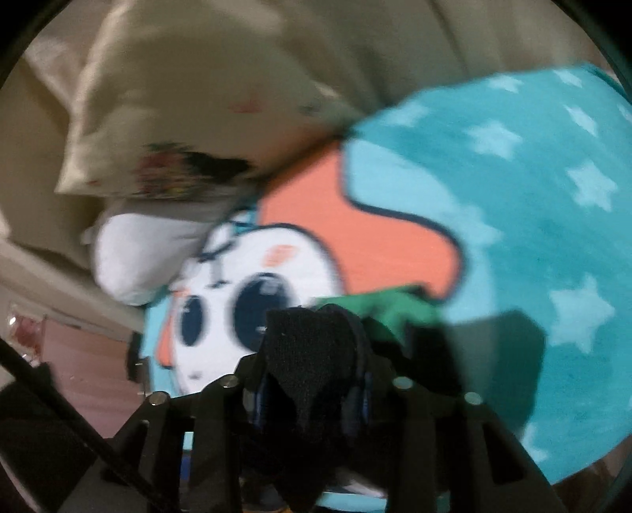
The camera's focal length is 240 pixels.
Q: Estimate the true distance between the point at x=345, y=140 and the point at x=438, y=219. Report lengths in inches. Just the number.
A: 6.3
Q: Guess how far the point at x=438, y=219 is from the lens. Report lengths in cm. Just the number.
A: 17.5
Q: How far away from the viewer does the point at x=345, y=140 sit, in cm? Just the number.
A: 26.3
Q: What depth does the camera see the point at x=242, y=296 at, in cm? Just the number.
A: 28.6
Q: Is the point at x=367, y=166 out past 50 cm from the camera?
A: no
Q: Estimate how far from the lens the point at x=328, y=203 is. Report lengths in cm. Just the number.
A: 24.7
